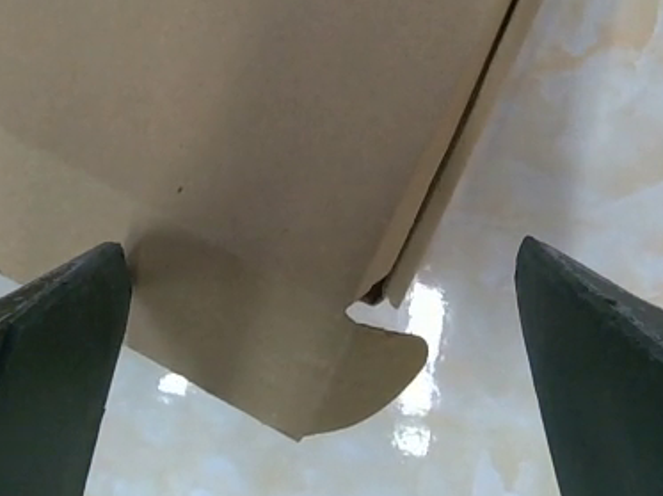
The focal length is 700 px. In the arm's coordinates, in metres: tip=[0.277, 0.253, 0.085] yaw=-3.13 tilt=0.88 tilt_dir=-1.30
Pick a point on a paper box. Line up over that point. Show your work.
Paper box: at (162, 32)
Where the gripper would land: (323, 256)
Offset right in the image ≈ -0.041 m
Offset up in the image ≈ 0.049 m
Image right, in the arm's axes = (cos(yaw), sin(yaw)) = (cos(-3.13), sin(-3.13)) = (-1.000, -0.012)
Image up, in the arm's axes = (-sin(yaw), cos(yaw)) = (0.012, -1.000)
Move = offset right × image right + offset up × image up = -0.041 × (-1.000, -0.012) + 0.049 × (0.012, -1.000) = (0.042, -0.049) m
Goal = tip + move = (0.277, 0.253) + (0.042, -0.049) = (0.319, 0.204) m
Distance to move = √(0.042² + (-0.049)²) = 0.065 m
Lined up before the move (within 0.02 m)? 0.065 ≥ 0.02, so no
